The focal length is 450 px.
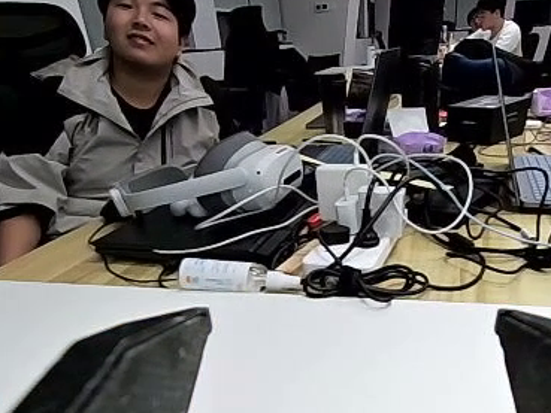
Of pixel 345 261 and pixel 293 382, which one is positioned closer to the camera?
pixel 293 382

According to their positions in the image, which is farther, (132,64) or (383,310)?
(132,64)

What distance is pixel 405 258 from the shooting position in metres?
0.583

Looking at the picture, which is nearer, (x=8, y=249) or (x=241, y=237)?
(x=241, y=237)

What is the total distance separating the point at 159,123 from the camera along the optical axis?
3.293ft

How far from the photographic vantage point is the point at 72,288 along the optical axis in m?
0.593

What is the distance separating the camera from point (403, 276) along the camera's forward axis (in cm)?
49.5

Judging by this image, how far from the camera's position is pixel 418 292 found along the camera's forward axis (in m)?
0.480

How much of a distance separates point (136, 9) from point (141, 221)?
426mm

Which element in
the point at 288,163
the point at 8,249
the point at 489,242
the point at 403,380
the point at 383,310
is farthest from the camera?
the point at 8,249

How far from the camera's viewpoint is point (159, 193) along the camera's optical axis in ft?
2.347

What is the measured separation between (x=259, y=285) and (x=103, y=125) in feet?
1.997

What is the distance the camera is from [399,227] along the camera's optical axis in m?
0.583

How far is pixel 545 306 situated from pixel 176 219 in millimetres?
539

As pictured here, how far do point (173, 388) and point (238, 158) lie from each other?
62.8cm

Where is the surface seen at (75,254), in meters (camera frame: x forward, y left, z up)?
(0.729, 0.291, -0.075)

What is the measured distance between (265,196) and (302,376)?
34.6cm

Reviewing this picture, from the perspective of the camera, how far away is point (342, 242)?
57.8 centimetres

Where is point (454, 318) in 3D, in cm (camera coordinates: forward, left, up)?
(42.0, -17.7, -10.9)

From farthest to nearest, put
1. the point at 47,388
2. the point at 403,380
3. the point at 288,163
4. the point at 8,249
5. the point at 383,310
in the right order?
1. the point at 8,249
2. the point at 288,163
3. the point at 383,310
4. the point at 403,380
5. the point at 47,388

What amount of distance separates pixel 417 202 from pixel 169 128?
55.7cm

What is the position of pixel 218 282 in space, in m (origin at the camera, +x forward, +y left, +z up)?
(0.532, 0.065, -0.088)

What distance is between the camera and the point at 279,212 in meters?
0.722
